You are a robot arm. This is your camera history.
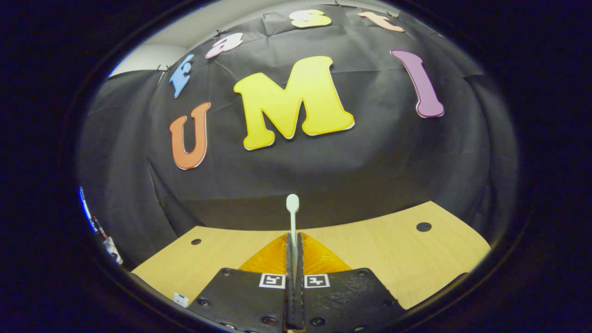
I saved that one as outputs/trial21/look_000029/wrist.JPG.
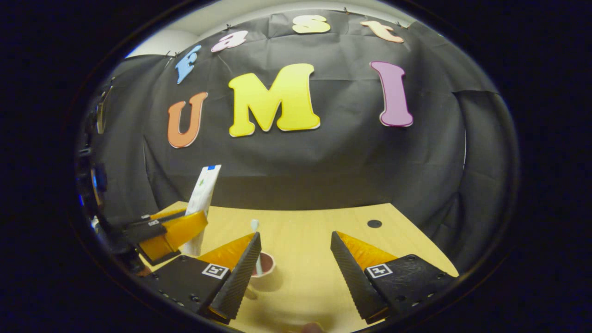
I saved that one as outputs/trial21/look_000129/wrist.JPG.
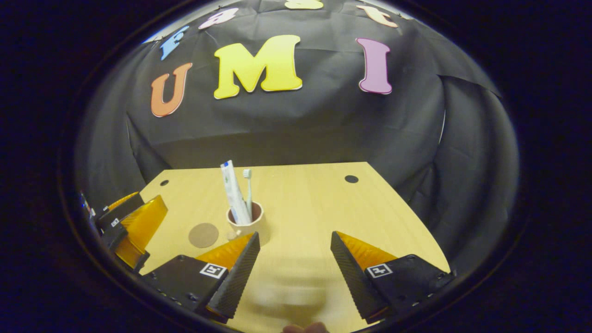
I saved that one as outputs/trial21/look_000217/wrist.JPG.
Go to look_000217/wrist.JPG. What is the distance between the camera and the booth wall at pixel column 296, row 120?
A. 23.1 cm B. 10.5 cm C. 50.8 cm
C. 50.8 cm
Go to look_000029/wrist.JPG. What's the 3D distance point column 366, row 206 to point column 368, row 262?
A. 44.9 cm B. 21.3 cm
B. 21.3 cm
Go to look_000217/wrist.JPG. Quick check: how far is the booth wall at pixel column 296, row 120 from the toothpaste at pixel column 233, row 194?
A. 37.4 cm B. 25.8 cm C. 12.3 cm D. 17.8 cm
A. 37.4 cm
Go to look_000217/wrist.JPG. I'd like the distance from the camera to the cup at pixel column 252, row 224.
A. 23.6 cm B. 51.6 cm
A. 23.6 cm
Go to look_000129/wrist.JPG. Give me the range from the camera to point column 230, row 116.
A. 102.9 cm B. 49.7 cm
B. 49.7 cm
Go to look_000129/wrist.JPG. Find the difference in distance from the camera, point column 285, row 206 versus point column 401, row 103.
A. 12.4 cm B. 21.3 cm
B. 21.3 cm
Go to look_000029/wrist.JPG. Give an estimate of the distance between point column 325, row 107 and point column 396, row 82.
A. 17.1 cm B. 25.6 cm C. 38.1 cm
B. 25.6 cm
